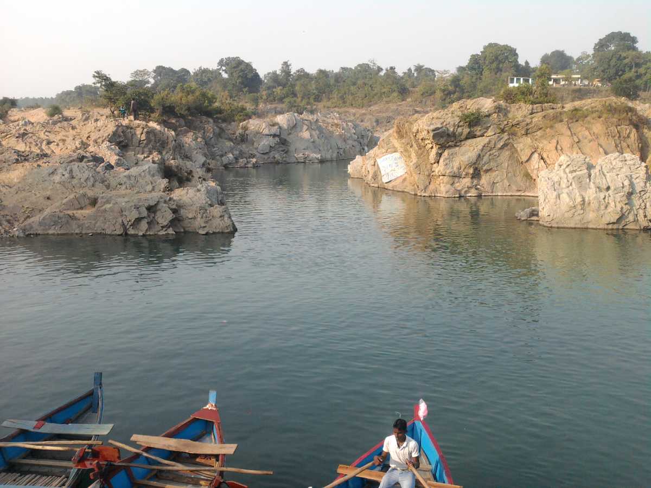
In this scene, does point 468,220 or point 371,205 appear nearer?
point 468,220

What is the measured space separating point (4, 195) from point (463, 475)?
4180 centimetres

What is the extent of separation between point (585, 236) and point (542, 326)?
19.8 meters

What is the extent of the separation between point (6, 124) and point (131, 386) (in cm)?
6651

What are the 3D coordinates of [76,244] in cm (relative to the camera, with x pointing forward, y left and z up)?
(3838, 1681, -2)

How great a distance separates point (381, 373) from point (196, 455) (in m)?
8.05

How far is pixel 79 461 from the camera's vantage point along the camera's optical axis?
1234 centimetres

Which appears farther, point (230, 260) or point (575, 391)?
point (230, 260)

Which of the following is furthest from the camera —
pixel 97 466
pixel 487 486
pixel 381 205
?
pixel 381 205

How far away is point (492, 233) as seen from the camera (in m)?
43.3

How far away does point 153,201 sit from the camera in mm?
41312

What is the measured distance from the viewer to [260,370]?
804 inches

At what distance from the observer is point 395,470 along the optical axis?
1270cm

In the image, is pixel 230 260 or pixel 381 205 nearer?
pixel 230 260

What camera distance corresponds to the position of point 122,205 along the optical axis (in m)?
41.3

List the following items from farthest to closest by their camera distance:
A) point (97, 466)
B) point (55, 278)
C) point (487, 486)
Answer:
point (55, 278)
point (487, 486)
point (97, 466)

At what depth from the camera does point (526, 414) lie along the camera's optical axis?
17406 millimetres

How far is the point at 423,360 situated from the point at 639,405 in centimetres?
708

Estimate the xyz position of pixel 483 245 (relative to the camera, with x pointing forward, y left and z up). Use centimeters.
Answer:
(3959, -1100, -9)

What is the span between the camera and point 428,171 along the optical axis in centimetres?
6531

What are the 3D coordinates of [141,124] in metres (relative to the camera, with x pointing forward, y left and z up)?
(72.44, 23.38, 15.16)

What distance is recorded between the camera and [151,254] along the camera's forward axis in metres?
36.4

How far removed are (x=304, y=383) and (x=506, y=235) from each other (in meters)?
27.8
